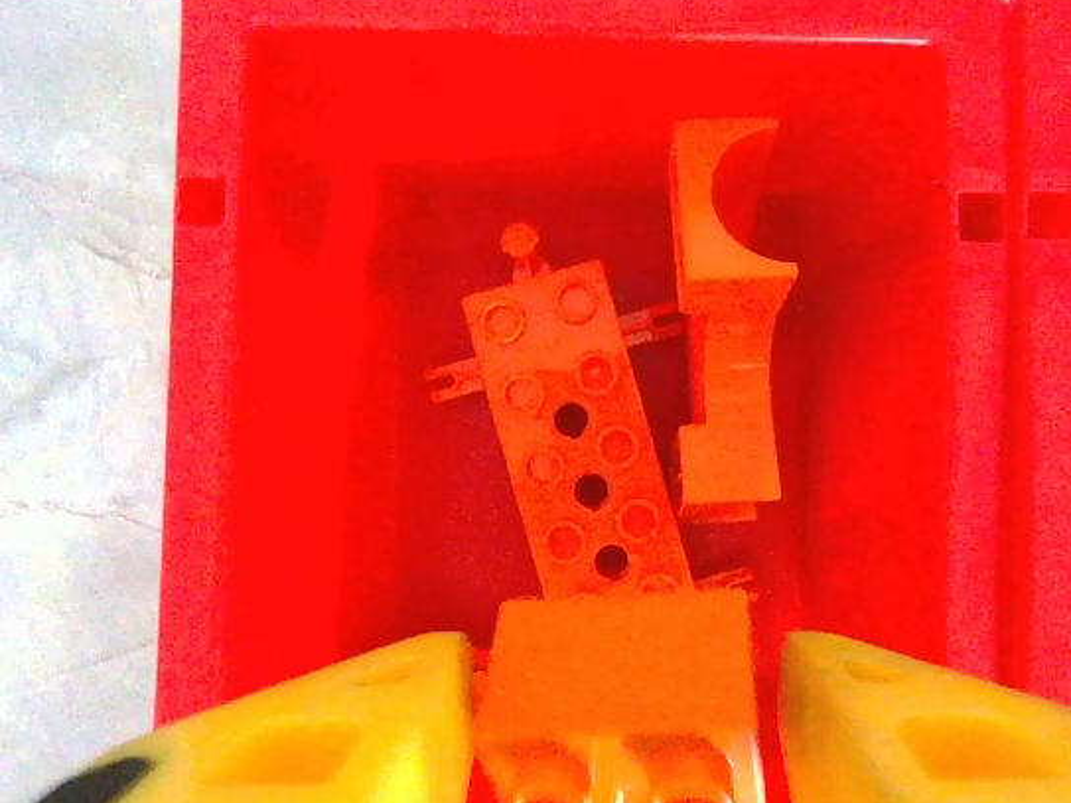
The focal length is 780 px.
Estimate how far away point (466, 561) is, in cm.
18.3
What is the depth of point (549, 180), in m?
0.173
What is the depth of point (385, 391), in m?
0.177
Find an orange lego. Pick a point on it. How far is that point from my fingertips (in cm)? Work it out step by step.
Where the fingertips would meet: pixel (626, 676), depth ≈ 9.3 cm
Orange lego: pixel (616, 721), depth ≈ 8.2 cm
Ahead = object depth - fingertip depth = 8.2 - 9.3 = -1.1 cm
Right of the fingertips ≈ -0.1 cm
Down from the fingertips ≈ 0.1 cm
Straight-line distance = √(ahead² + right² + down²) = √((-1.1)² + (-0.1)² + 0.1²) = 1.1 cm
